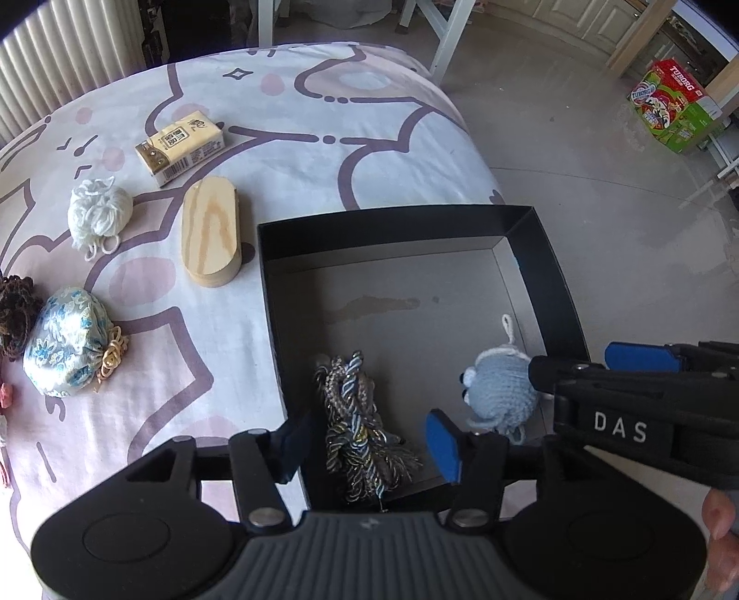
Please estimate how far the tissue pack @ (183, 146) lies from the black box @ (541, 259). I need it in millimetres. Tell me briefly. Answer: Around 318 mm.
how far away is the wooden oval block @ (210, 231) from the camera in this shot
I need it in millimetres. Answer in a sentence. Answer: It's about 228 mm away.
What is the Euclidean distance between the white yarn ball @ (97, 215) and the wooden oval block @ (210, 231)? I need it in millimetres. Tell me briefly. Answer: Roughly 107 mm.
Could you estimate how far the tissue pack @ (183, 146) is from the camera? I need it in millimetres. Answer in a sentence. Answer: The tissue pack @ (183, 146) sits about 243 mm away.
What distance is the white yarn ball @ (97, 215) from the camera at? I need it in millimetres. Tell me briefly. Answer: Close to 202 mm.
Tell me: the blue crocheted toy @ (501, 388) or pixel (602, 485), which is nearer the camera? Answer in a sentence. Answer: It's pixel (602, 485).
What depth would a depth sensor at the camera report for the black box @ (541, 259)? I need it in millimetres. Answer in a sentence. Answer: It's 234 mm away.
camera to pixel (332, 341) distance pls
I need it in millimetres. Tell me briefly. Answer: 242 mm from the camera.
